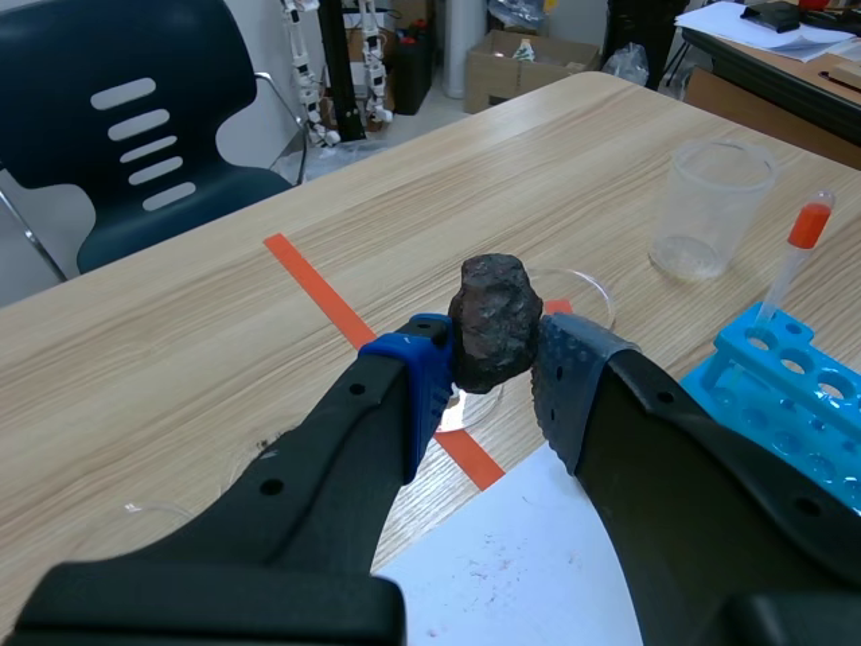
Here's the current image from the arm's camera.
Is the width of the dark rock greater than 0.47 inches? Yes
From the camera's point of view, does the orange tape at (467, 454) need to move closer or farther to get to the dark rock? Closer
For reaching the dark rock, does the orange tape go up or down in the picture? Up
